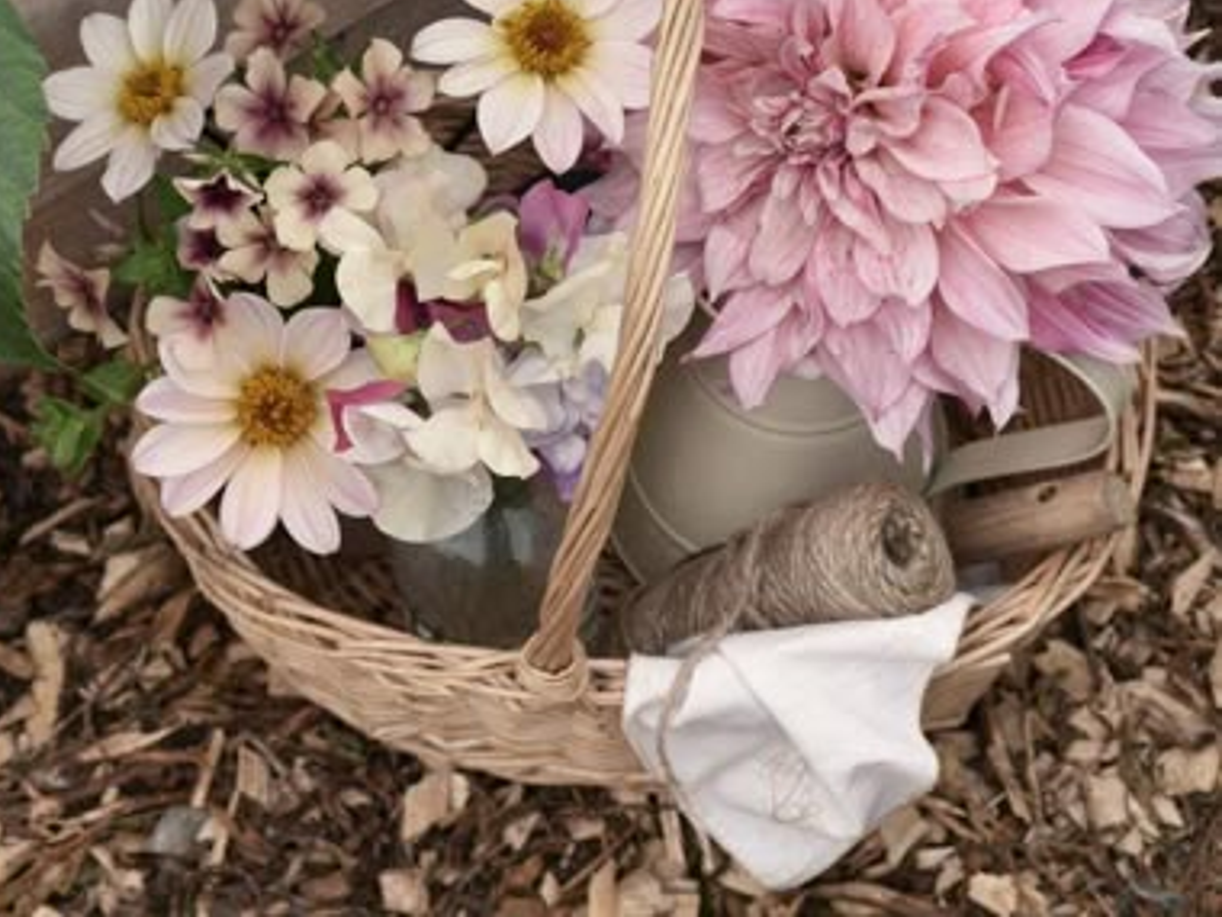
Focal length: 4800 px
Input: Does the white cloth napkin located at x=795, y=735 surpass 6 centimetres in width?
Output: Yes
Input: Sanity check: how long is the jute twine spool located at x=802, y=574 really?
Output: 10 centimetres
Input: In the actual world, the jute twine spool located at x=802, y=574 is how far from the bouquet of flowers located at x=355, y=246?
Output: 16 centimetres
